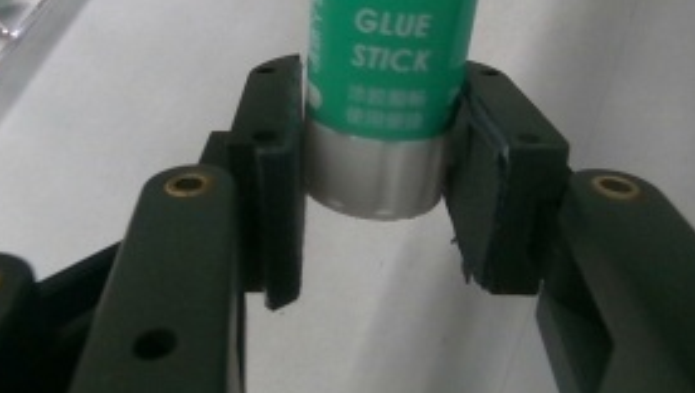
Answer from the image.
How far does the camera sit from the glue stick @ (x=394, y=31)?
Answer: 87 mm
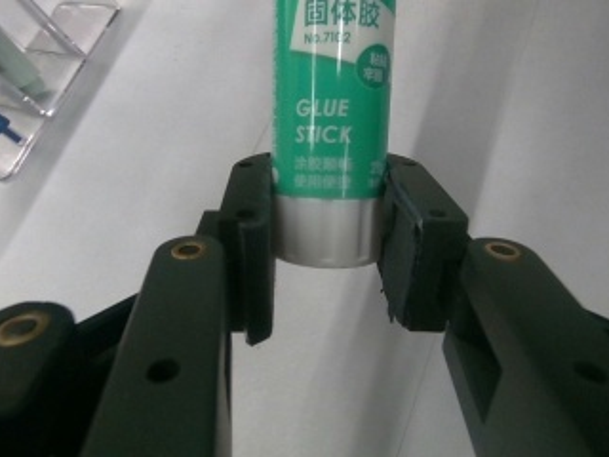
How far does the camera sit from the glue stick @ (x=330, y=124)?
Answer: 90 mm
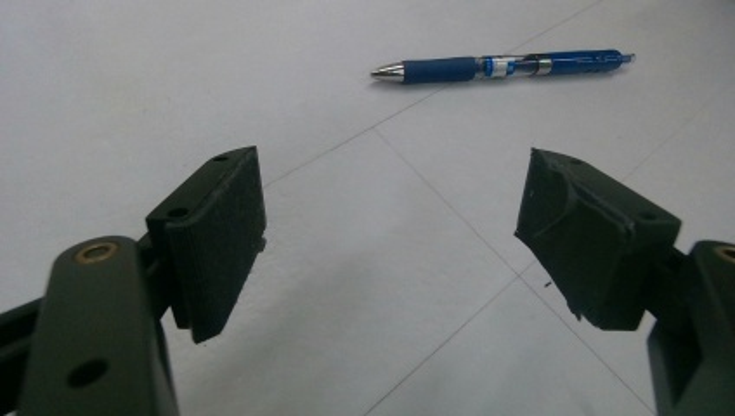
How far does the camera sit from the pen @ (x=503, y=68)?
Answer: 196 mm
